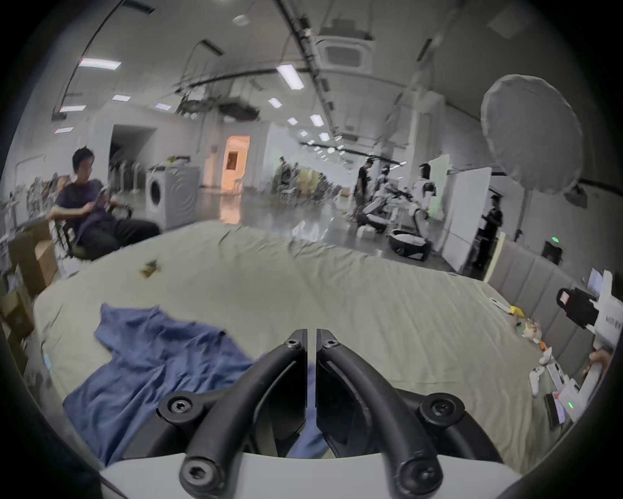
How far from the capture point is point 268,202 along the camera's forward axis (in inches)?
210.22

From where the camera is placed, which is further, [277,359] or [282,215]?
[282,215]

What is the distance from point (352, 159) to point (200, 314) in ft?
23.65

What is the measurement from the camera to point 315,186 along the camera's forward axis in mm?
6509

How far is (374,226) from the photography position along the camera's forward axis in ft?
12.37

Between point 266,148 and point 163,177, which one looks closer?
point 163,177

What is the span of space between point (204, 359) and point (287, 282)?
13.96 inches

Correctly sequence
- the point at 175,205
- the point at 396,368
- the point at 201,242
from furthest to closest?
the point at 175,205 → the point at 201,242 → the point at 396,368

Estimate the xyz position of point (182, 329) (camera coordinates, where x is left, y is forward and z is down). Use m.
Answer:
(0.251, 0.280, 0.154)

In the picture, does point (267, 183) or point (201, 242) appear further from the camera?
point (267, 183)

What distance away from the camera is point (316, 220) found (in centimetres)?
419.6

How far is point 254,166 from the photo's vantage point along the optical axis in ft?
20.30

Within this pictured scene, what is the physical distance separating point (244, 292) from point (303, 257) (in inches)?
13.77

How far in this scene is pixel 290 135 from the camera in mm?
6326

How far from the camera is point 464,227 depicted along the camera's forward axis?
236.0 centimetres

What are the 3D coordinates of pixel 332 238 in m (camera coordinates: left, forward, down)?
(-0.348, 3.058, -0.199)

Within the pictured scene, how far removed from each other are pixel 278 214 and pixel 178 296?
152.90 inches

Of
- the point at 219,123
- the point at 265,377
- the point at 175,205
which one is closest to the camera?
the point at 265,377

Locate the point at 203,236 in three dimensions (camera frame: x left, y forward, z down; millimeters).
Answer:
(524, 797, -69)

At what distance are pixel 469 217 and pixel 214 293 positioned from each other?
11.085 ft

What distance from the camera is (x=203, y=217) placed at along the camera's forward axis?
3.00 meters

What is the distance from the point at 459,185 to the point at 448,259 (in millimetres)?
1432

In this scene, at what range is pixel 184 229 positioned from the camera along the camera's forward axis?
2.770 ft
